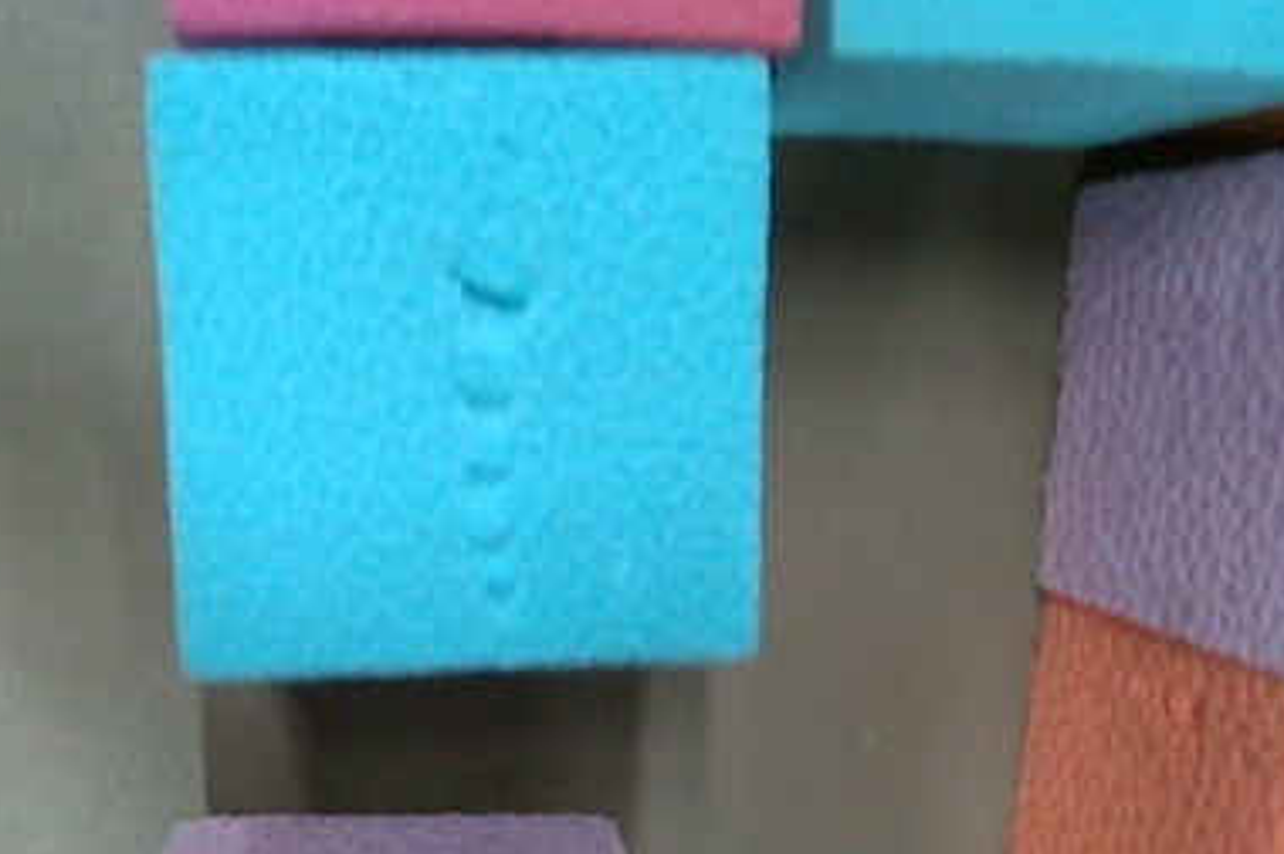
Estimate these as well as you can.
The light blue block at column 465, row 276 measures 5.8 cm across.
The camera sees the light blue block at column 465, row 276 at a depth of 12.5 cm.
